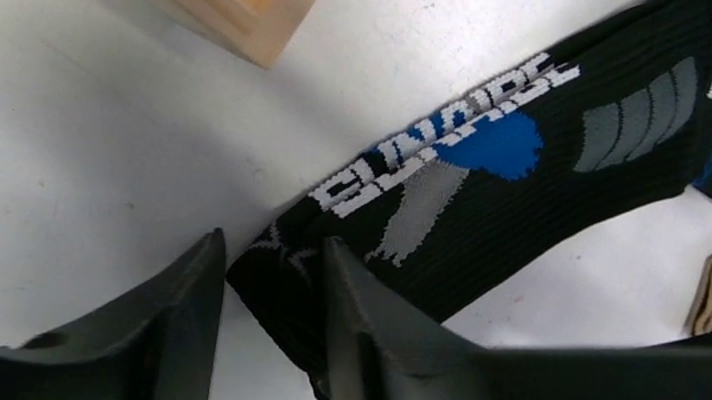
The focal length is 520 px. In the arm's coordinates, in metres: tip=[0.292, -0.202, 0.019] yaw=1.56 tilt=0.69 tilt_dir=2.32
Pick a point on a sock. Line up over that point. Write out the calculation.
Sock: pixel (607, 134)
Going straight down, the gripper lands at: (263, 237)
Error right in the image: about 0.137 m
Error up in the image: about 0.014 m
Image right, in the arm's axes = (cos(yaw), sin(yaw)) = (cos(1.56), sin(1.56)) = (0.011, 1.000)
Image up, in the arm's axes = (-sin(yaw), cos(yaw)) = (-1.000, 0.011)
Move = error right * image right + error up * image up = 0.137 * (0.011, 1.000) + 0.014 * (-1.000, 0.011) = (-0.012, 0.137) m
Goal = tip + move = (0.292, -0.202) + (-0.012, 0.137) = (0.280, -0.065) m
Distance to move = sqrt((-0.012)^2 + 0.137^2) = 0.138 m
Lined up before moving (within 0.02 m)? 0.138 >= 0.02, so no
